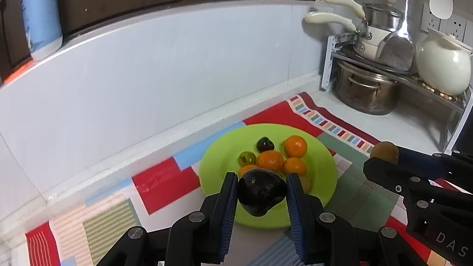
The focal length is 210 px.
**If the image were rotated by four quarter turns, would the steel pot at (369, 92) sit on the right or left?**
right

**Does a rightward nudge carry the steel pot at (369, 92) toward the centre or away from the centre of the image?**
away from the centre

